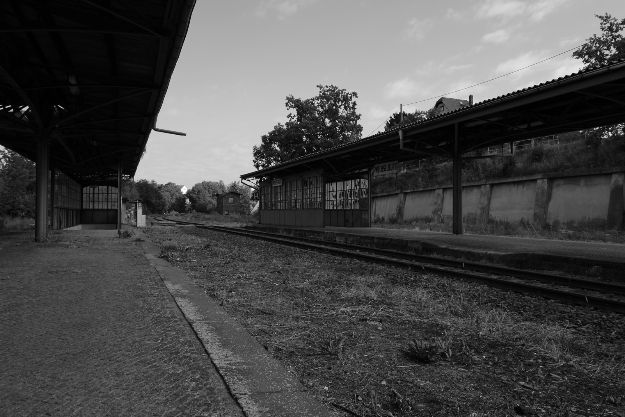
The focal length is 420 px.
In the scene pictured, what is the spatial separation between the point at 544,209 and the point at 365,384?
2472 cm

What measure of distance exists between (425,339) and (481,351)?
0.51 m

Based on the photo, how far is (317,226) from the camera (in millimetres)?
24672

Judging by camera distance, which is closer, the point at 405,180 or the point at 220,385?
the point at 220,385

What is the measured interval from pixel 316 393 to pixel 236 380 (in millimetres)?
528

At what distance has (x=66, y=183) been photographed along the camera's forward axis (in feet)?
82.6

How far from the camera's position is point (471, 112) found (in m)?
12.5

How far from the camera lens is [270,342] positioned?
3.72 m

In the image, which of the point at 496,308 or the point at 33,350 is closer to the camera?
the point at 33,350

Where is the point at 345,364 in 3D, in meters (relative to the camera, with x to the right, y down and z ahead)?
(0.25, 1.18, 3.17)

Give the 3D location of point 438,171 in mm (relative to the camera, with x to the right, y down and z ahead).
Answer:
(10961, -3211, 36572)

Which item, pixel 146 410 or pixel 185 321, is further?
pixel 185 321

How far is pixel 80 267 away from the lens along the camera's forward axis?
817 centimetres

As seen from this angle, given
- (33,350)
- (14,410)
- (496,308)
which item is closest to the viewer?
(14,410)

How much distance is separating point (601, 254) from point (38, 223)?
16614 millimetres

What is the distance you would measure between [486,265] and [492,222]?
20201mm

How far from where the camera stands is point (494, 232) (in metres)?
19.2

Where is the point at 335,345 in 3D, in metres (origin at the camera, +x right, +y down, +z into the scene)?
(0.20, 1.17, 3.58)

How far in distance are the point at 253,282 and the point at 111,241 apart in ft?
33.6

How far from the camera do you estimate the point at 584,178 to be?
22.1 m

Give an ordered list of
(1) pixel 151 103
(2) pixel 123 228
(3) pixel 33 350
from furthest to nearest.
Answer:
1. (2) pixel 123 228
2. (1) pixel 151 103
3. (3) pixel 33 350

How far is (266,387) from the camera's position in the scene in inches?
104

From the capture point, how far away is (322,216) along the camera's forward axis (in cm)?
2425
